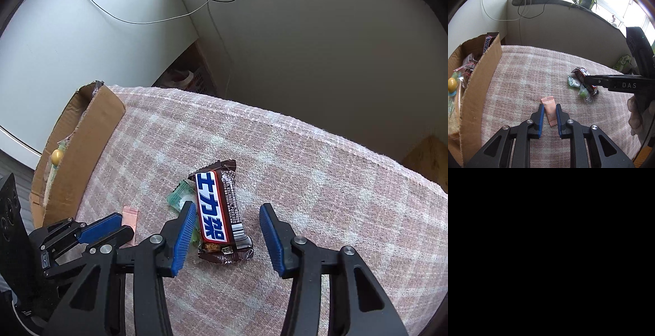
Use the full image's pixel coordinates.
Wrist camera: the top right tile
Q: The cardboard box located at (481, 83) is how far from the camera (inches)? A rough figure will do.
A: 4 in
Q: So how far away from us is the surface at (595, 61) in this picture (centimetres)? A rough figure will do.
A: 67 cm
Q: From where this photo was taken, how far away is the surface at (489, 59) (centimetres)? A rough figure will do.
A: 11 cm
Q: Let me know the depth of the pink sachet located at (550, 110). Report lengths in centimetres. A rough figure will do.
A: 12 cm
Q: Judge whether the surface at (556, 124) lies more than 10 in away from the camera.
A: No
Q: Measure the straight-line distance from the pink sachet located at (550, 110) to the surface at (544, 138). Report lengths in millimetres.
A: 47 mm
